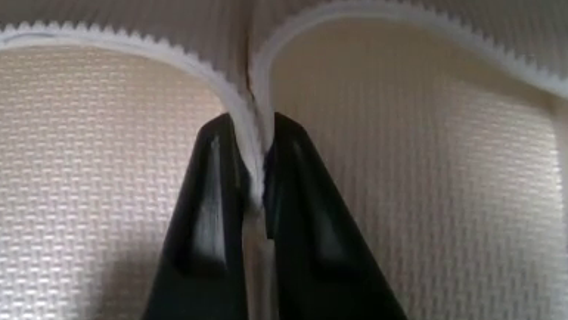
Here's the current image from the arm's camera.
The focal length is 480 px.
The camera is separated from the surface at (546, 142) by 0.138 m.
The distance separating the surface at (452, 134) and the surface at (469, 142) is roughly 0.005 m.
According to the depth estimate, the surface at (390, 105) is 0.135 m from the camera.
